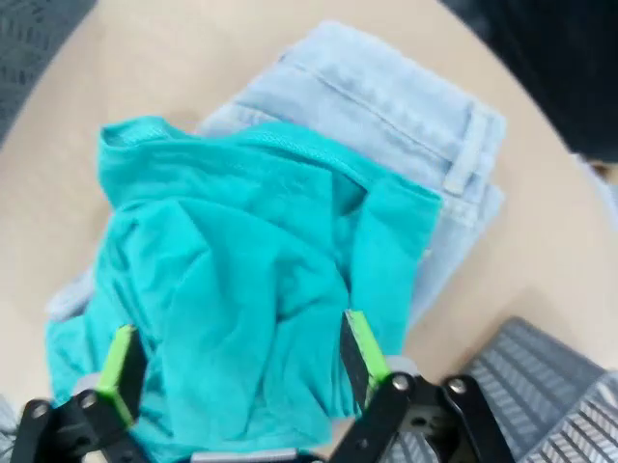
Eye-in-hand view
the point at [90, 439] vs the point at [144, 227] closest	The point at [90, 439]
farther from lens, the point at [435, 282] or the point at [524, 256]	The point at [524, 256]
direct distance the point at [524, 256]–the point at [405, 158]	162 mm
estimated depth of the point at [405, 158]	194 mm
estimated depth of the point at [156, 36]	218 mm
the point at [144, 227] → the point at [353, 281] length	104 mm
